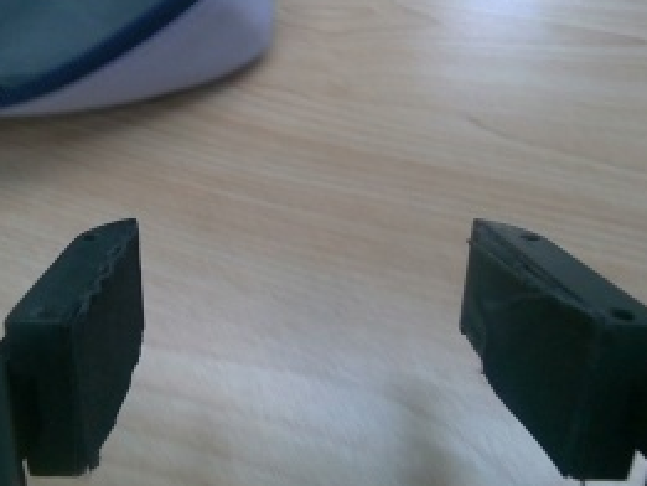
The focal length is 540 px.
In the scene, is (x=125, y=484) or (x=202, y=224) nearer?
(x=125, y=484)

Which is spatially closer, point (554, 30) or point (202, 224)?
point (202, 224)

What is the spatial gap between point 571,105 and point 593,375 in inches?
5.52

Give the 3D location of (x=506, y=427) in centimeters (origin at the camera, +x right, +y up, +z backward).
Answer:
(4.2, -4.3, -13.4)

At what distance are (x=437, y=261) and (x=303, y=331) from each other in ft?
0.141

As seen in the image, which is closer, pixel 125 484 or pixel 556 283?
pixel 556 283

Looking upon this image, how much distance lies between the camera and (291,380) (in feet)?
0.453

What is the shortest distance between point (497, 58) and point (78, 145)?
0.154 m

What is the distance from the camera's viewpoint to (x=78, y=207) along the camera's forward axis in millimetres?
166

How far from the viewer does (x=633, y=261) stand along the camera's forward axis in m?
0.158

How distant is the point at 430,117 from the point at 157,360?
4.65 inches

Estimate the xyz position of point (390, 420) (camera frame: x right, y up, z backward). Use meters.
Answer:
(0.016, -0.043, -0.134)

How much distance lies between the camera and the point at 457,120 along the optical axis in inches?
7.31

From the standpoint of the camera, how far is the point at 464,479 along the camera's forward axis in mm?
128

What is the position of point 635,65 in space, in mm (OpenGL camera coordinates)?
(108, 62, -199)

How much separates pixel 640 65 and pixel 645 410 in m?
0.166

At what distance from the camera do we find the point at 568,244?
6.32 inches

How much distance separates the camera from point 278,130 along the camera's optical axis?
184 millimetres

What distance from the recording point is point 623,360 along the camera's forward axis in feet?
0.237

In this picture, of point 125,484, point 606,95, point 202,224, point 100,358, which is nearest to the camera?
point 100,358

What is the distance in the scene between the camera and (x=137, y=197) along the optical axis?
16.8 cm

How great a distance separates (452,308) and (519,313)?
0.064m

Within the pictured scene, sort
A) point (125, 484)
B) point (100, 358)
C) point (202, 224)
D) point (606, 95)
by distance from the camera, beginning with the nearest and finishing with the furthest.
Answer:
point (100, 358), point (125, 484), point (202, 224), point (606, 95)
